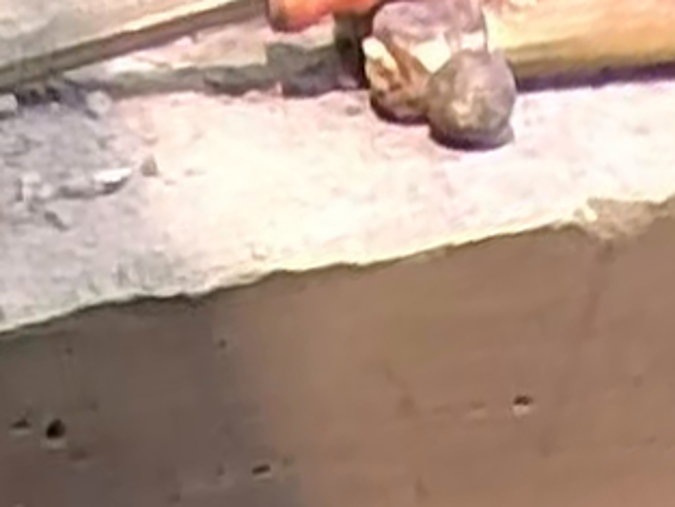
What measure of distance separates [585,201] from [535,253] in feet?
0.074

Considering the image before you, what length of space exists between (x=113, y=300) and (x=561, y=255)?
12.4 cm

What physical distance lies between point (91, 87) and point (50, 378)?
133 millimetres

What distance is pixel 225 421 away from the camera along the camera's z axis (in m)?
0.426

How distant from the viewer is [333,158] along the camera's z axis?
0.475 m

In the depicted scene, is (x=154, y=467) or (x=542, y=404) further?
(x=542, y=404)

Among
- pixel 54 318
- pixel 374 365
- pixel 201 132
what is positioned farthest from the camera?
pixel 201 132

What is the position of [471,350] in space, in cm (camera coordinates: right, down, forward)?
(3.6, 2.6, 44.7)

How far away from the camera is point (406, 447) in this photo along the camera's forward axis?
1.500ft

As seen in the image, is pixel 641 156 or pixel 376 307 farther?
pixel 641 156

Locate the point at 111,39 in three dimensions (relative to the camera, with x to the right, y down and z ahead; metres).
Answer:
(-0.067, -0.063, 0.479)

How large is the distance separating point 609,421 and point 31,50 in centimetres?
20.3

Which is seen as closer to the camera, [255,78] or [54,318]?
[54,318]

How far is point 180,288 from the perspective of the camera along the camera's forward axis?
40.6cm

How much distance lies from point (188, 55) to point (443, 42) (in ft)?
0.306

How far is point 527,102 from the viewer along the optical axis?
49.4 centimetres

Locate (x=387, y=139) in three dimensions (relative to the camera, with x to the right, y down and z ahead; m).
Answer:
(0.015, -0.034, 0.485)

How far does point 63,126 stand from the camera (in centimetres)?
48.4

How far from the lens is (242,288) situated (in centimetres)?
40.7

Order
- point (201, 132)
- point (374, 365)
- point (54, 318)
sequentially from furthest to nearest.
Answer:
1. point (201, 132)
2. point (374, 365)
3. point (54, 318)

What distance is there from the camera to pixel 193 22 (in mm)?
489

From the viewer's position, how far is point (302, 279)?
0.412 m
